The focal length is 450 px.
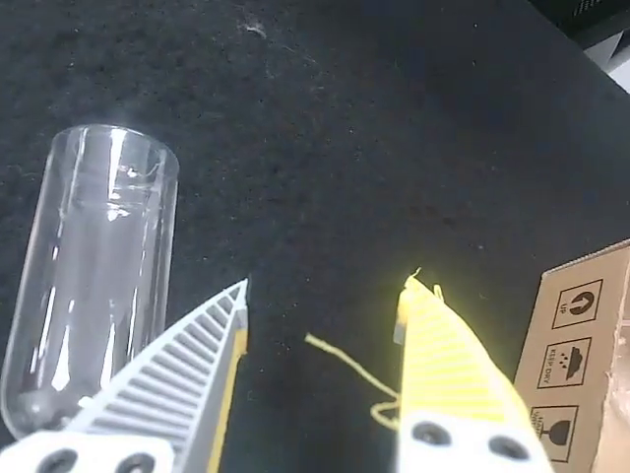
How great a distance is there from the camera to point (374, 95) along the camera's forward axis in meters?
0.26

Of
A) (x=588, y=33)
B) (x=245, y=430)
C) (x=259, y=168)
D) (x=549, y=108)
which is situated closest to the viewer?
(x=245, y=430)

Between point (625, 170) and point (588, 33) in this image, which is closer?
point (625, 170)

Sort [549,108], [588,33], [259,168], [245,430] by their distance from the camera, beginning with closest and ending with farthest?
[245,430]
[259,168]
[549,108]
[588,33]

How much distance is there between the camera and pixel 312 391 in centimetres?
18.2

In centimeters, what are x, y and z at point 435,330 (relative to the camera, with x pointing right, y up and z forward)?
(3.3, -2.4, 11.0)

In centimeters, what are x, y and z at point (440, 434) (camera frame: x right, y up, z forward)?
(2.3, -3.4, 7.7)

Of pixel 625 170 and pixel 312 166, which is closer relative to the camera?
pixel 312 166

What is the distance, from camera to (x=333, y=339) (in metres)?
0.19

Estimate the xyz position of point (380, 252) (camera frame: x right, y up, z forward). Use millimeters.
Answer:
(38, -10, 218)

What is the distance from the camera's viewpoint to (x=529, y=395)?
0.20 metres

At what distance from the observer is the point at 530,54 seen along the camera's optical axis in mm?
326

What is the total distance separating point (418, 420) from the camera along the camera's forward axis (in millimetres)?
78

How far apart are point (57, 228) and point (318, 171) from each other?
118mm

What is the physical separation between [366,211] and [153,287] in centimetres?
10.8

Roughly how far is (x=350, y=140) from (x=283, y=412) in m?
0.14

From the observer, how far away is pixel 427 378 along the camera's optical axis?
95 mm

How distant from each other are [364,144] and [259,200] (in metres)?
0.07

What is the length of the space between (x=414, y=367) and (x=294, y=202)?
0.13 m

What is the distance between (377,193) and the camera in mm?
232

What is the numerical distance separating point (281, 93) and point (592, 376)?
18.9 cm

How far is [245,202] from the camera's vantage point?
8.07 inches

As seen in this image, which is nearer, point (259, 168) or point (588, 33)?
point (259, 168)
